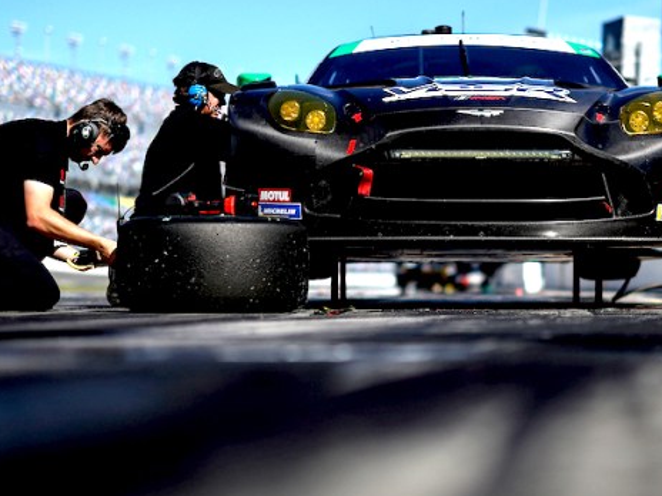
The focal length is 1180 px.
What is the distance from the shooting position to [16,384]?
1.38m

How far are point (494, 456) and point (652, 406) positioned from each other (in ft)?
0.93

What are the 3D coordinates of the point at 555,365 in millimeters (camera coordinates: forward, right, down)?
(1482, 285, 149)

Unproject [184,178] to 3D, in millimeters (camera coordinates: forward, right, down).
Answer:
(6638, -796, -377)

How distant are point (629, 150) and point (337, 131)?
1061 mm

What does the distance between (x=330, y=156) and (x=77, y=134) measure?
154cm

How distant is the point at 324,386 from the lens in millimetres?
1315

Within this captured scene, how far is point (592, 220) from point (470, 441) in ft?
11.0

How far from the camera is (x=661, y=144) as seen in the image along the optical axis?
4.27 meters

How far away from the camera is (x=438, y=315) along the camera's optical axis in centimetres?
332

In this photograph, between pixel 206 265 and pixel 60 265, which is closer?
pixel 206 265

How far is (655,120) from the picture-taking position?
4341 millimetres

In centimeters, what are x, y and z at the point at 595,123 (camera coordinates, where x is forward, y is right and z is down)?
(427, 97, -46)

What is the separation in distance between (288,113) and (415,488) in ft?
11.7

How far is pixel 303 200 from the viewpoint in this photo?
428 cm

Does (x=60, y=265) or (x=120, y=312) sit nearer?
(x=120, y=312)

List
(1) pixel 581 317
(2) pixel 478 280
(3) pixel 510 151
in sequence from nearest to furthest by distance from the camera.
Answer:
(1) pixel 581 317
(3) pixel 510 151
(2) pixel 478 280

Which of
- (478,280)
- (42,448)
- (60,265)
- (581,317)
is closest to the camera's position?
(42,448)

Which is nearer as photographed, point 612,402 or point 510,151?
point 612,402

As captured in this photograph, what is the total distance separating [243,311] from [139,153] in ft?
167

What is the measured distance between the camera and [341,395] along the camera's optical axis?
4.09 feet

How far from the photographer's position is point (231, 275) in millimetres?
3663

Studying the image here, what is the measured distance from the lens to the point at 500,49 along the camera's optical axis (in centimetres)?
574
